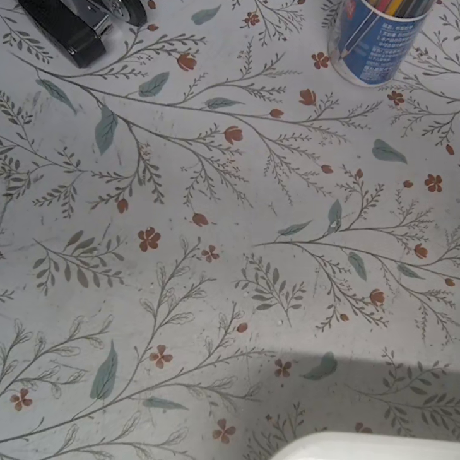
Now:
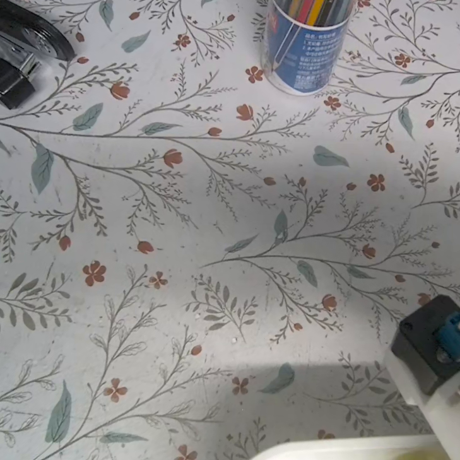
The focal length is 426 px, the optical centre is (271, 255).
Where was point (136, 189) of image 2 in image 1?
[195, 161]
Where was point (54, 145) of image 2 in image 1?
[119, 108]
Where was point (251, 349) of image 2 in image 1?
[296, 333]
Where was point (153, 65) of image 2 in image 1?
[220, 40]
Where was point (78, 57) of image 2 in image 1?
[149, 23]
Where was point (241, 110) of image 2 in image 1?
[304, 94]
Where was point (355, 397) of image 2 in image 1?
[395, 395]
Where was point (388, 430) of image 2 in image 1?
[425, 431]
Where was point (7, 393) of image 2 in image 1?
[56, 345]
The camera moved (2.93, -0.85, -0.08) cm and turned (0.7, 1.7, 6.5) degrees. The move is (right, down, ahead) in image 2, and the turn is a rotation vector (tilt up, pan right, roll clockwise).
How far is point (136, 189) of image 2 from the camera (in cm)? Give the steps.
In image 1: (195, 161)
Lens distortion: small, but non-square pixels can throw off triangulation
Estimated depth ≈ 33.3 cm
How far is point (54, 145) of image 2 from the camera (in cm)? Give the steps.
In image 1: (119, 108)
Lens distortion: small, but non-square pixels can throw off triangulation
Estimated depth ≈ 33.5 cm
